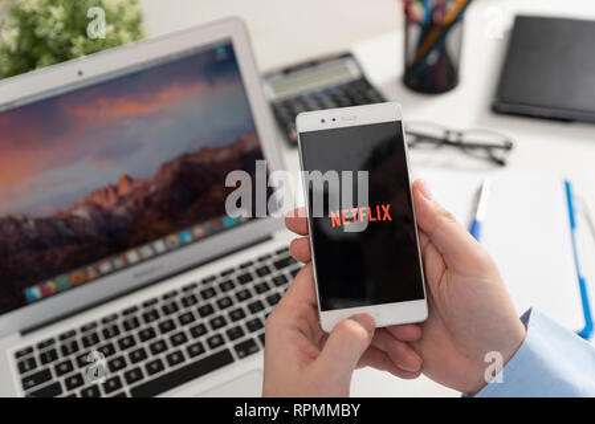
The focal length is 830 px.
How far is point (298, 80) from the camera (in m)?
0.913
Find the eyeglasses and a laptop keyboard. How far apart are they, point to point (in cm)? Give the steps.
Eyeglasses: at (461, 141), depth ≈ 85.7 cm
Laptop keyboard: at (163, 335), depth ≈ 72.2 cm
Gap in the image plane ≈ 33.8 cm
Depth gap = 85.7 - 72.2 = 13.5 cm
Total distance = √(gap in the image plane² + depth gap²) = √(33.8² + 13.5²) = 36.4 cm
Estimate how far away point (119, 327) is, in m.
0.733
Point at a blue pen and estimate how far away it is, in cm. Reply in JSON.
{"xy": [480, 210], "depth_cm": 77.1}
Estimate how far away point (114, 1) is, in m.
0.778
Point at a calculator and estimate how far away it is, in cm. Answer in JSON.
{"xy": [317, 89], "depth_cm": 90.0}
